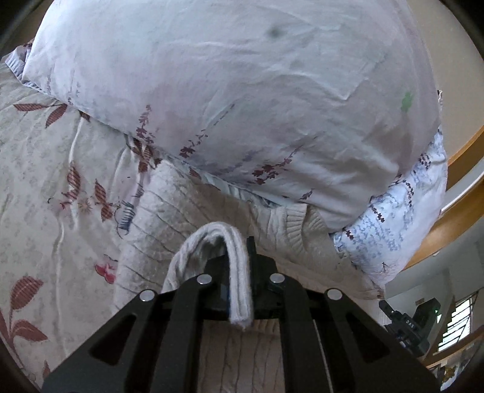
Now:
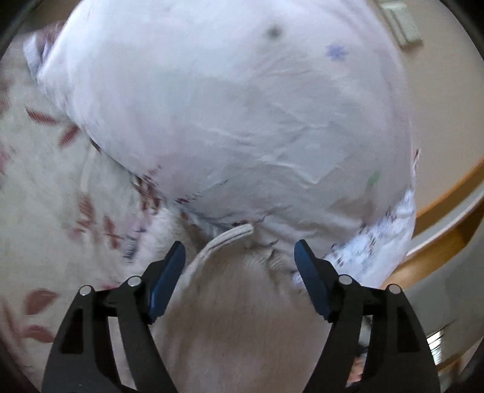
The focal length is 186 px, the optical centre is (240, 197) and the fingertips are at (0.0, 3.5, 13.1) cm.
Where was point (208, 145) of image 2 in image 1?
[200, 62]
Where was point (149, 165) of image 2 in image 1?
[138, 111]
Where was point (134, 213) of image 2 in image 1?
[131, 176]
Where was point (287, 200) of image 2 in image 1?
[315, 125]
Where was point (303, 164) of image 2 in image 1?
[324, 73]
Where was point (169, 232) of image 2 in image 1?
[170, 184]
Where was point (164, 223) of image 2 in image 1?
[163, 176]
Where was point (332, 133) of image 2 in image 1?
[348, 37]
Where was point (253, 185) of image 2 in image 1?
[268, 106]
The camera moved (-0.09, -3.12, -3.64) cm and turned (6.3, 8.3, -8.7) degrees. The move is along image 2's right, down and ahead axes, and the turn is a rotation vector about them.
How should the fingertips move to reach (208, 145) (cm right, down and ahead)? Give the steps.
Match in image 1: (200, 62)
Lens distortion: too large to triangulate
Estimated depth ~ 11.8 cm
Right of the camera ~ -2.2 cm
Down from the camera ~ -3.4 cm
From the fingertips = (right, down, depth) - fingertips = (-2.2, -3.4, 11.8) - (0.0, 3.5, 13.1) = (-2.2, -6.9, -1.3) cm
Would the fingertips close on that exact spot? no
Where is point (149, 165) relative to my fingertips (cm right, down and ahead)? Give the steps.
Match in image 1: (138, 111)
Lens distortion: too large to triangulate
Estimated depth ~ 13.1 cm
Right of the camera ~ -7.2 cm
Down from the camera ~ -2.5 cm
From the fingertips = (right, down, depth) - fingertips = (-7.2, -2.5, 13.1) - (0.0, 3.5, 13.1) = (-7.2, -6.0, 0.0) cm
Would the fingertips close on that exact spot? no
